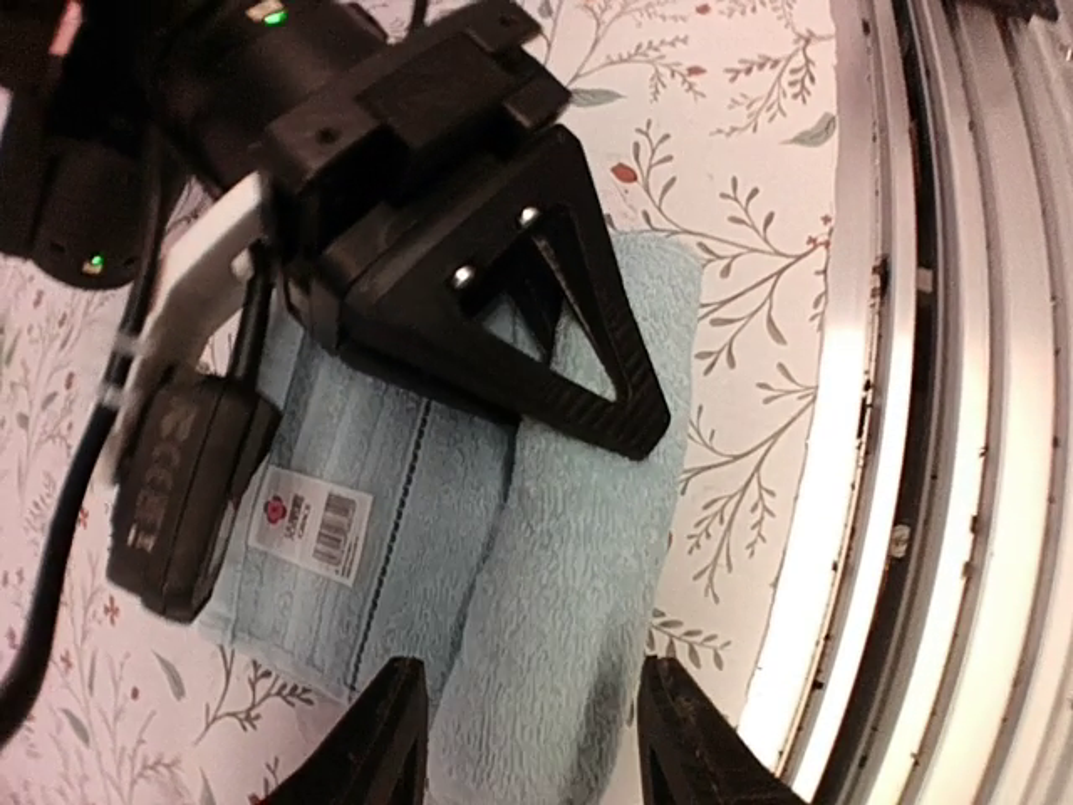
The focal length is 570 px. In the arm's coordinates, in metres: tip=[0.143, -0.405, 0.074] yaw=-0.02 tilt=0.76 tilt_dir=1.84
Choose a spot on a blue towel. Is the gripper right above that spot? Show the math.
Blue towel: pixel (512, 549)
Spot straight below the gripper: (572, 652)
Error right in the picture ≈ -0.015 m
Error up in the picture ≈ 0.025 m
Picture right, in the arm's axes = (cos(yaw), sin(yaw)) = (cos(-0.02), sin(-0.02)) = (1.000, -0.020)
Picture up, in the arm's axes = (-sin(yaw), cos(yaw)) = (0.020, 1.000)
Move = error right · picture right + error up · picture up = -0.015 · (1.000, -0.020) + 0.025 · (0.020, 1.000) = (-0.014, 0.025) m
New position = tip + move = (0.143, -0.405) + (-0.014, 0.025) = (0.129, -0.380) m
Length of the move = √((-0.014)² + 0.025²) = 0.029 m
Lined up (within 0.02 m)? 0.029 ≥ 0.02, so no
